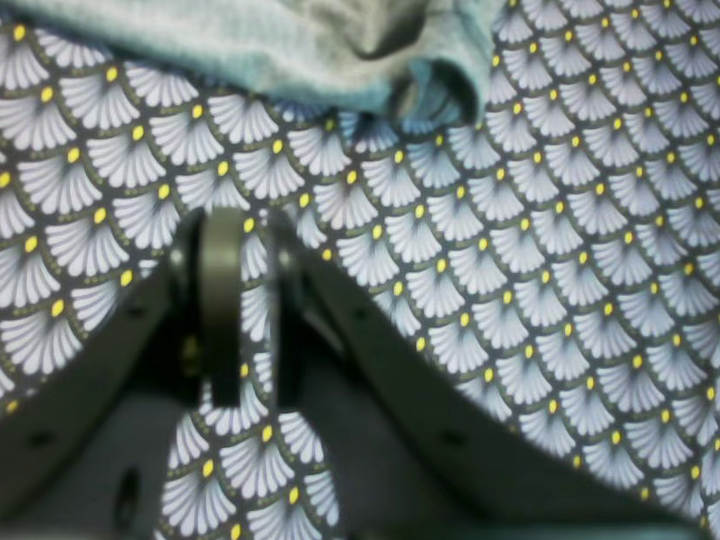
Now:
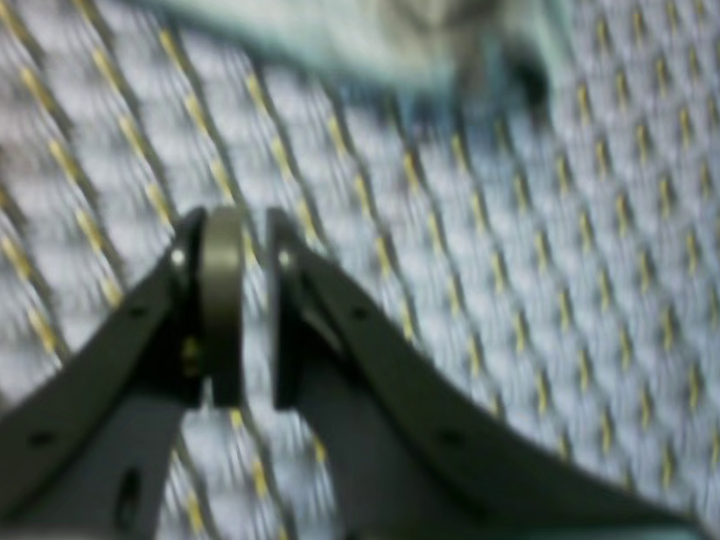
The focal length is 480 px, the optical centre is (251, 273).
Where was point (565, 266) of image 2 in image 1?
[510, 269]
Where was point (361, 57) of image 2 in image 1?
[302, 83]
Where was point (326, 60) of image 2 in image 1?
[269, 87]
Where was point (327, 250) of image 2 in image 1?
hidden
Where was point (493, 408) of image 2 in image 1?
hidden
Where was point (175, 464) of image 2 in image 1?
hidden
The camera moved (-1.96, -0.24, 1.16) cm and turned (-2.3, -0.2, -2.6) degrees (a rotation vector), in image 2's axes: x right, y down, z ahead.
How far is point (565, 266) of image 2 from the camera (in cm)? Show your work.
In image 1: (510, 269)
Lens distortion: small
Without the rotation = (510, 269) rotated by (2.3, 0.2, 2.6) degrees = (513, 262)
Disparity in x = 513 - 565 = -52 px
Pixels from centre = 513 - 251 = 262 px
Depth = (focal length × move right - pixels from centre × move ahead) / disparity = (480 × (-1.96) - 262 × 1.16) / (-52) = (-940.8 - 303.92) / (-52) = -1244.72 / (-52) = 23.9 cm
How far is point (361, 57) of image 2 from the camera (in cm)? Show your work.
In image 1: (302, 83)
Lens distortion: small
Without the rotation = (302, 83) rotated by (2.3, 0.2, 2.6) degrees = (314, 63)
Disparity in x = 314 - 361 = -47 px
Pixels from centre = 314 - 251 = 63 px
Depth = (focal length × move right - pixels from centre × move ahead) / disparity = (480 × (-1.96) - 63 × 1.16) / (-47) = (-940.8 - 73.08) / (-47) = -1013.88 / (-47) = 21.6 cm
